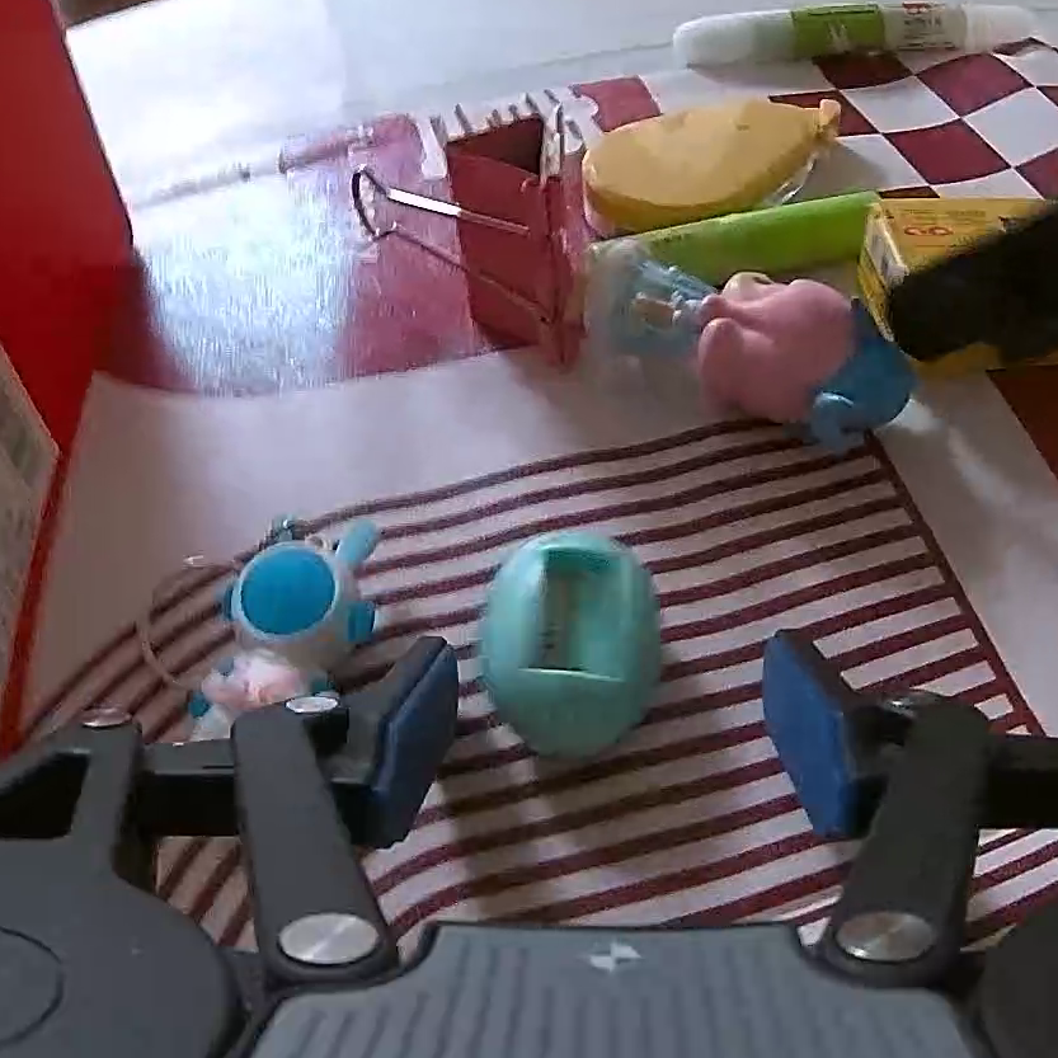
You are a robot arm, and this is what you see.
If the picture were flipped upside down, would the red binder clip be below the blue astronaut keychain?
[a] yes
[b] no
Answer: a
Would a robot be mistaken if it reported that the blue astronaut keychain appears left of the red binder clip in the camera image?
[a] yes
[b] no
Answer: b
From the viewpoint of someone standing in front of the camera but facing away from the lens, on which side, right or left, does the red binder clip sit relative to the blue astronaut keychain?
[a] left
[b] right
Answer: b
